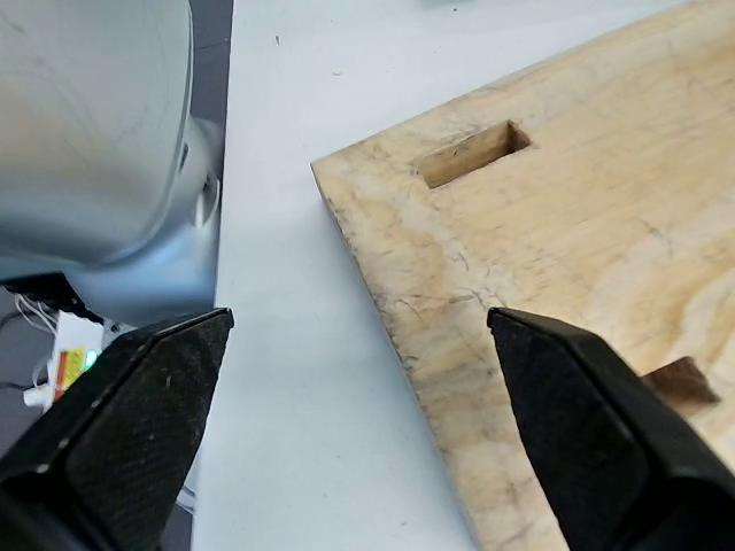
At what distance from the camera does pixel (13, 513) appear? Give it in meters.
=> 0.111
